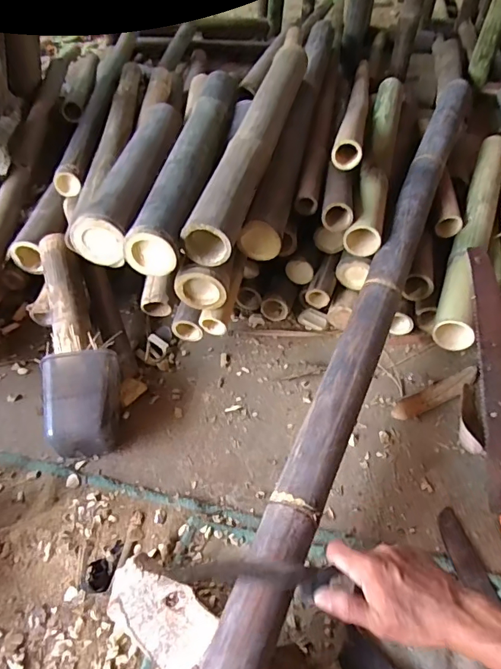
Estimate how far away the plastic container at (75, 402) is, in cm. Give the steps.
Edges: (82, 350), (81, 457)
Real size ≈ 15.8 cm
Size in the image = √((82 − 81)² + (457 − 350)²) = 107 px
Focal length ≈ 460 px
Depth = focal length × real size ÷ size in the image = 460 × 15.8 ÷ 107 = 67.9 cm
